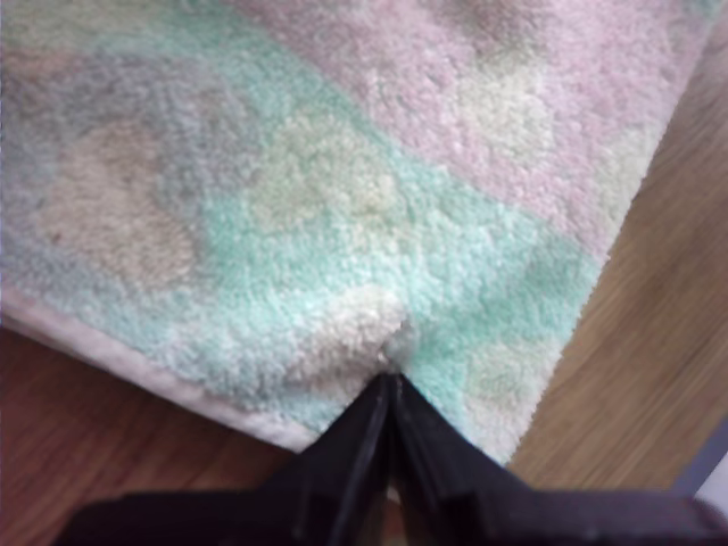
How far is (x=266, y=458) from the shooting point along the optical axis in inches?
4.80

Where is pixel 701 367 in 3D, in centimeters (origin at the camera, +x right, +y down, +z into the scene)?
(10.7, 2.9, 16.8)

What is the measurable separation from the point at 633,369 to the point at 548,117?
0.08 metres

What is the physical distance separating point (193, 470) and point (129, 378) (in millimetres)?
26

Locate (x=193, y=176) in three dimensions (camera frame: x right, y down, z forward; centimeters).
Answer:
(-4.0, -2.3, 11.5)

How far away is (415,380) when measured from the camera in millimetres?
131

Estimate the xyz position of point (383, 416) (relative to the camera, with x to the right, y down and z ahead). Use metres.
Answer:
(0.003, 0.030, 0.112)

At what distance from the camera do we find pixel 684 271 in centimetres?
16.6

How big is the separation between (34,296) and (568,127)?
0.14 metres

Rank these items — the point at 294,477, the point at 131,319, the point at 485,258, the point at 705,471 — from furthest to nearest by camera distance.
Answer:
the point at 705,471
the point at 485,258
the point at 131,319
the point at 294,477

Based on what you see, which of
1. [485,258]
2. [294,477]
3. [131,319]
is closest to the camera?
[294,477]

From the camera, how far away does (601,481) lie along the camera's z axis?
0.15 metres

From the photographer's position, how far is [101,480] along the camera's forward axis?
111 millimetres

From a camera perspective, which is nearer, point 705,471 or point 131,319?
point 131,319

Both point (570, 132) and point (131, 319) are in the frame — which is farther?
point (570, 132)

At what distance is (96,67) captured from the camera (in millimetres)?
109

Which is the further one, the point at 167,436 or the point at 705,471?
the point at 705,471

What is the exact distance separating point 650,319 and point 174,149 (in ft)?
0.47

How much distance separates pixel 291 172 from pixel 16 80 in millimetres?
58

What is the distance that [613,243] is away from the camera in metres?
0.16

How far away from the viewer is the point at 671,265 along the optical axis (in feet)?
0.54

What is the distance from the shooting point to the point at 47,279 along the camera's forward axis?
0.344 feet

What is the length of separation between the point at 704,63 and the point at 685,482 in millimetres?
137
